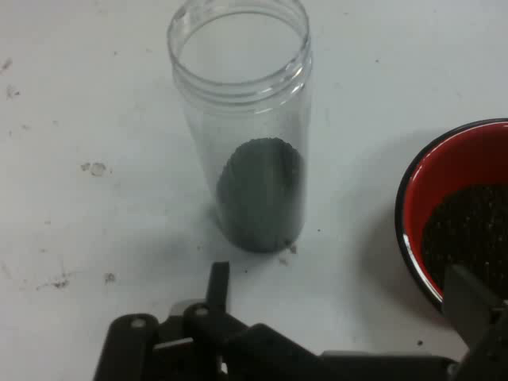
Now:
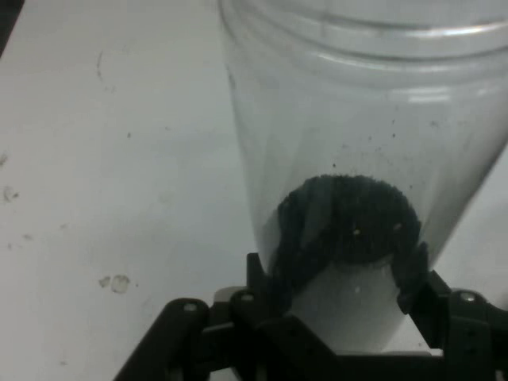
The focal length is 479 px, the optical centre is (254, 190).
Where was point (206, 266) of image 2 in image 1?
[167, 162]
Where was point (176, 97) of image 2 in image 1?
[159, 23]
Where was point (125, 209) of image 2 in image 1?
[106, 112]
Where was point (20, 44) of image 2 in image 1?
out of view
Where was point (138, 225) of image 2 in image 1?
[116, 126]
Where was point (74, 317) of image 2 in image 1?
[59, 190]
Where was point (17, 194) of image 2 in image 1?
[18, 92]
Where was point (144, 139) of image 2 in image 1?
[127, 56]
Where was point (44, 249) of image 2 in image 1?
[38, 137]
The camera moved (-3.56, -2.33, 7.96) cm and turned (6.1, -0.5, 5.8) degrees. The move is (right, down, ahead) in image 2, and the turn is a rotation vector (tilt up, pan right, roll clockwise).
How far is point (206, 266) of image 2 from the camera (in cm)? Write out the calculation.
In image 1: (167, 162)
Lens distortion: small
Without the rotation = (167, 162) rotated by (-6.1, 0.5, -5.8) degrees = (171, 222)
Shift in y = 222 - 266 = -44 px
Pixels from centre = 222 - 190 = 32 px
Depth = (focal length · move down - pixels from centre · move ahead) / shift = (479 · (-2.33) - 32 · 7.96) / (-44) = (-1116.07 - 254.72) / (-44) = -1370.79 / (-44) = 31.2 cm
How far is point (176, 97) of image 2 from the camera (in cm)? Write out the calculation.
In image 1: (159, 23)
Lens distortion: small
Without the rotation = (159, 23) rotated by (-6.1, 0.5, -5.8) degrees = (153, 88)
Shift in x = 153 - 176 = -23 px
Pixels from centre = 153 - 254 = -101 px
Depth = (focal length · move right - pixels from centre · move ahead) / shift = (479 · (-3.56) - (-101) · 7.96) / (-23) = (-1705.24 - (-803.96)) / (-23) = -901.28 / (-23) = 39.2 cm
